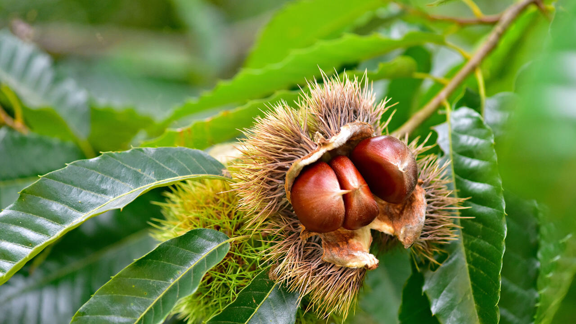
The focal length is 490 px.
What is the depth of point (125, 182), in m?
0.170
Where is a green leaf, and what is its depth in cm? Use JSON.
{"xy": [300, 69], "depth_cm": 23.0}
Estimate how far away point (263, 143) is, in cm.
16.6
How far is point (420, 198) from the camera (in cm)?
17.0
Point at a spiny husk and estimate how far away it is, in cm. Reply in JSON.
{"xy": [277, 211], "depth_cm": 16.9}
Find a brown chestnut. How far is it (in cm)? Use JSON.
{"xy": [356, 195], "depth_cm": 15.7}
